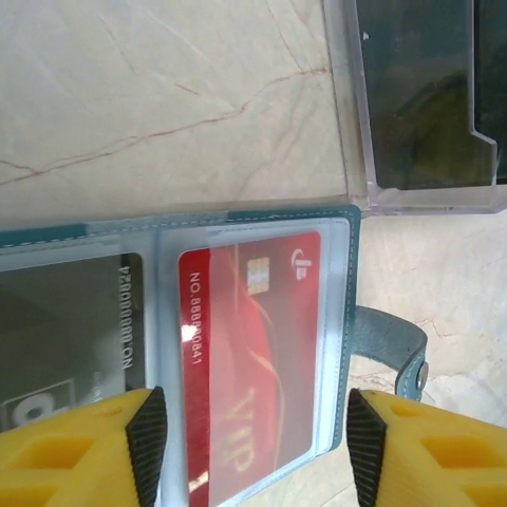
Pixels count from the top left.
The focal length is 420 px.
Query: If this photo were printed as a transparency, would the opened card holder at column 352, row 306 appear on the left or right when viewed face-up?
Result: Right
Query: Suppose the dark card at column 29, row 338 is to be moved into the red card at column 260, row 360's column of the photo. Is the needed shift toward the left?
Result: No
Query: Subtracting the camera distance of the dark card at column 29, row 338 from that of the red card at column 260, row 360, is the result negative or positive?
Result: Positive
Query: If a reach ended at the dark card at column 29, row 338 instead of the red card at column 260, row 360, which way must the arm go to fix it, right or left?
Result: Right
Query: Would cropping away the right half of this picture keep the part of the opened card holder at column 352, row 306 in view?
Result: No
